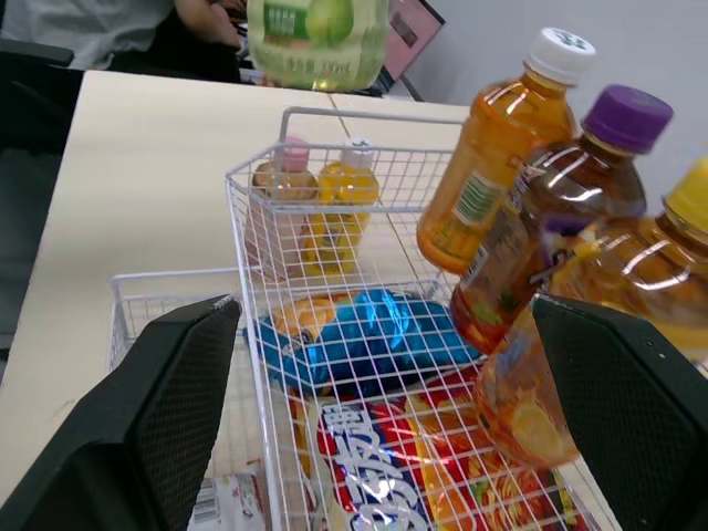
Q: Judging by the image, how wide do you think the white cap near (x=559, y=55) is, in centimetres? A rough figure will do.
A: 3 cm
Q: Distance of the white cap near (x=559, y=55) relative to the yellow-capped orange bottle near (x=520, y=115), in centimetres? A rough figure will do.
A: 3 cm
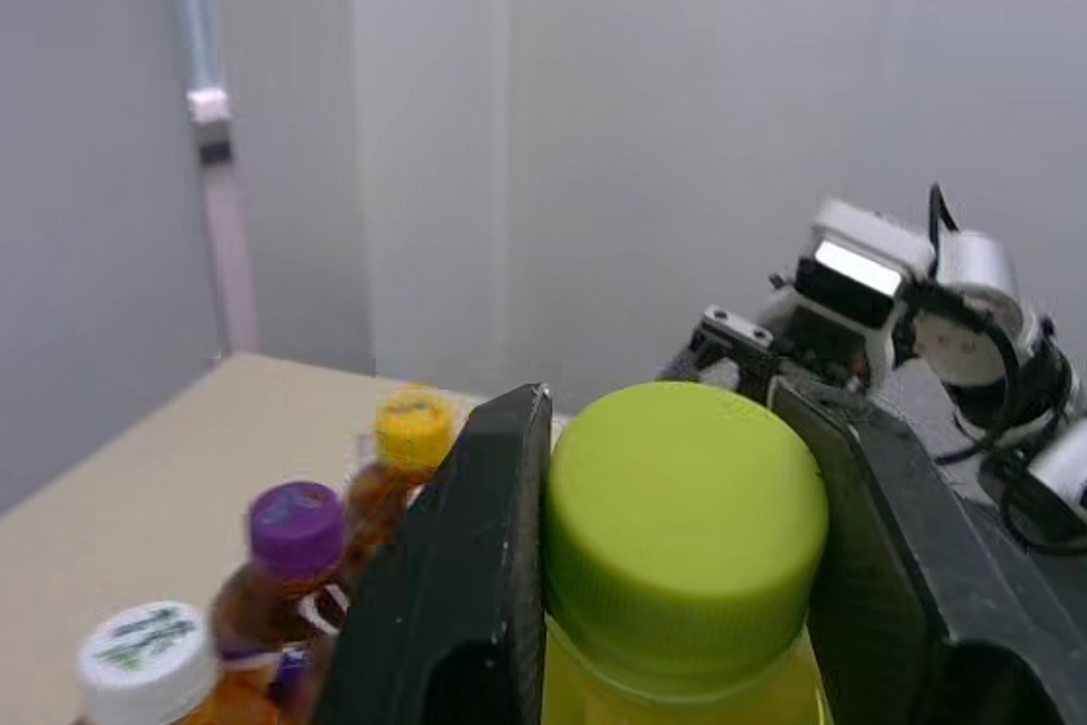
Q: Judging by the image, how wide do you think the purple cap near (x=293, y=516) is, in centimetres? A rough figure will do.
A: 3 cm
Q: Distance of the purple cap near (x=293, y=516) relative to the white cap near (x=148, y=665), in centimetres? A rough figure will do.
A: 6 cm
